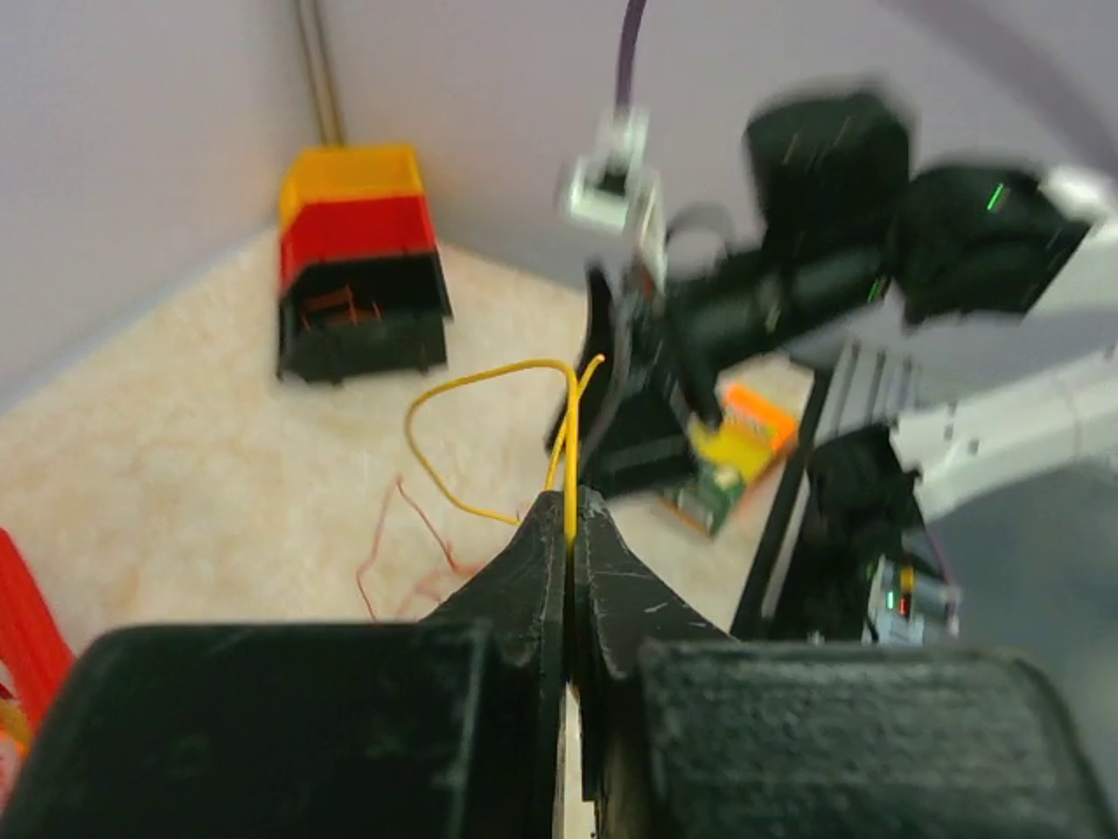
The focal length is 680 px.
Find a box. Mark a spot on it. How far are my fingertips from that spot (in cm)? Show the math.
Where the fingertips would meet: at (572, 508), depth ~ 14.9 cm
Box: at (755, 437), depth ~ 61.2 cm
Forward = object depth - fingertip depth = 61.2 - 14.9 = 46.3 cm
Right of the fingertips ~ 16.7 cm
Down from the fingertips ~ -0.4 cm
Distance = sqrt(forward**2 + right**2 + down**2) = sqrt(46.3**2 + 16.7**2 + (-0.4)**2) = 49.2 cm
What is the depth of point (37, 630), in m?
0.28
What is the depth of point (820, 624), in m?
0.55
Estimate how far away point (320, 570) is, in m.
0.57
